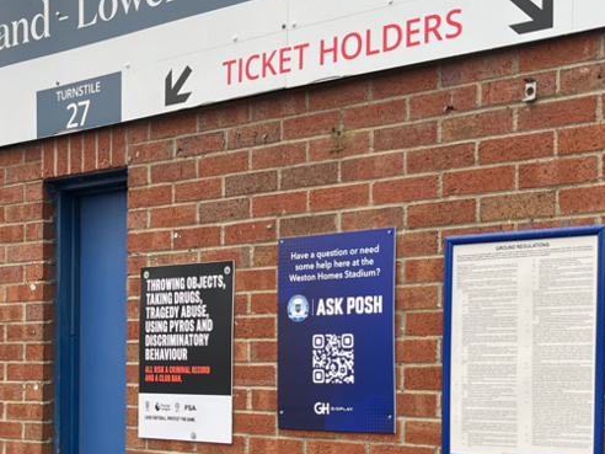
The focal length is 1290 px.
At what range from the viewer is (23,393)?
19.4ft

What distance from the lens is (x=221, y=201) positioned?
201 inches

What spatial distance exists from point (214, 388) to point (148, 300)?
53 centimetres

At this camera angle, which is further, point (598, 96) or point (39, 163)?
point (39, 163)

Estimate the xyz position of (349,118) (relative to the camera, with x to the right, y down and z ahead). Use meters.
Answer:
(0.17, -0.39, 4.68)

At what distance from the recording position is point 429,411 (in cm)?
436

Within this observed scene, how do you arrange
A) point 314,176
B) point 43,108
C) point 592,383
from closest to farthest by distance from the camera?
point 592,383
point 314,176
point 43,108

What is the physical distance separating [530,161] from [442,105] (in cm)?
40

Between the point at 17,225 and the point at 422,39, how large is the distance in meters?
2.44

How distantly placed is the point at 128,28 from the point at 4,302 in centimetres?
150

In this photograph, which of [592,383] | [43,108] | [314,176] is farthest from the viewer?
[43,108]

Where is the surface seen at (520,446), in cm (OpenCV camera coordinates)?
(67, 68, 412)

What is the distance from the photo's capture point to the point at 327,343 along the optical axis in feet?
15.3

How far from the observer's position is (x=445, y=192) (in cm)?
436

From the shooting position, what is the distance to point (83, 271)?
19.5ft

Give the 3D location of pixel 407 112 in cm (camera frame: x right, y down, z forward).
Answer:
(36, -39, 450)

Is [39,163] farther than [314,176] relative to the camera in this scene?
Yes

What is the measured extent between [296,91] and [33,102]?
5.32 feet

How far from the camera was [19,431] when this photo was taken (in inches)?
234

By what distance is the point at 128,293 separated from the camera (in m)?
5.46

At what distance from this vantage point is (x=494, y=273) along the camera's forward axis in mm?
4207

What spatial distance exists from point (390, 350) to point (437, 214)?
492 millimetres

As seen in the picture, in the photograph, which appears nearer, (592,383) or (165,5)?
(592,383)
